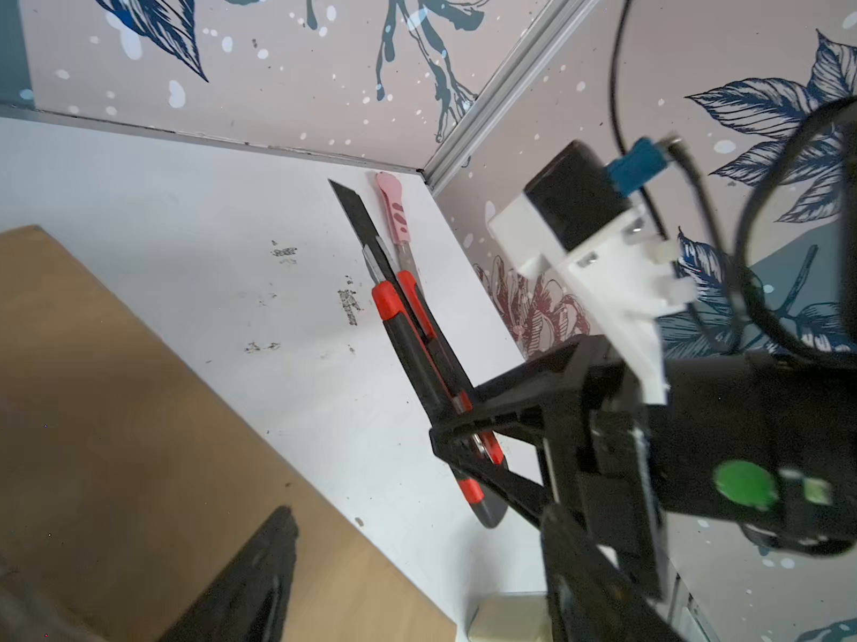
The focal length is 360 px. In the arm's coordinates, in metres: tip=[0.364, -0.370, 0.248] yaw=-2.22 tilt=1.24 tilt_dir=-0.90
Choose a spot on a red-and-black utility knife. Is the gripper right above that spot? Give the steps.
Red-and-black utility knife: pixel (441, 384)
Going straight down, the gripper lands at: (305, 558)
Gap right in the picture ≈ 0.052 m
Gap up in the picture ≈ 0.074 m
Picture right, in the arm's axes = (cos(yaw), sin(yaw)) = (cos(-2.22), sin(-2.22)) = (-0.605, -0.797)
Picture up, in the arm's axes = (-sin(yaw), cos(yaw)) = (0.797, -0.605)
Move = gap right × picture right + gap up × picture up = 0.052 × (-0.605, -0.797) + 0.074 × (0.797, -0.605) = (0.028, -0.086) m
New position = tip + move = (0.364, -0.370) + (0.028, -0.086) = (0.392, -0.456) m
Distance to move = √(0.028² + (-0.086)²) = 0.090 m
Lined up (within 0.02 m)? 0.090 ≥ 0.02, so no
